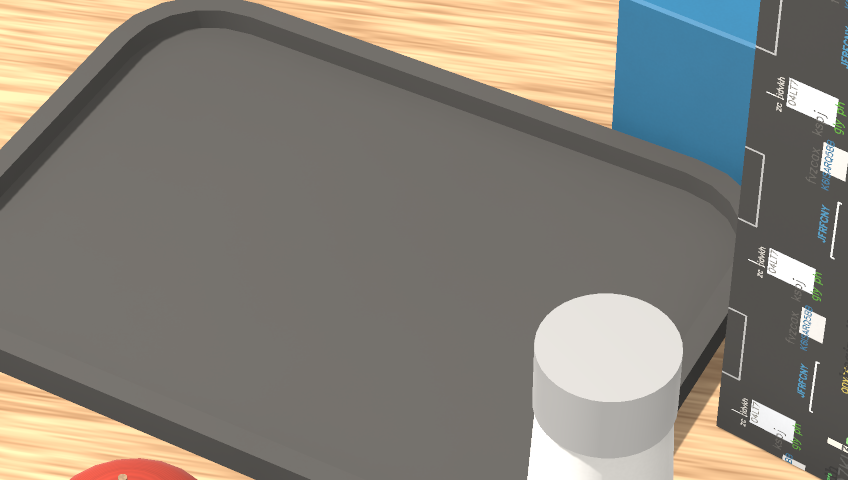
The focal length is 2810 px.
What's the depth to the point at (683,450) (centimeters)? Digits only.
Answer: 85.1
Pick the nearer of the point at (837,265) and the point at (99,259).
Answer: point at (837,265)
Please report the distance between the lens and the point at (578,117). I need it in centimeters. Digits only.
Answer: 94.1
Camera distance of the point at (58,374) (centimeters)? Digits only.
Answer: 86.0
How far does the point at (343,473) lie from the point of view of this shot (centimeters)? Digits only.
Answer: 83.1
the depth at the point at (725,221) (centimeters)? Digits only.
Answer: 91.7
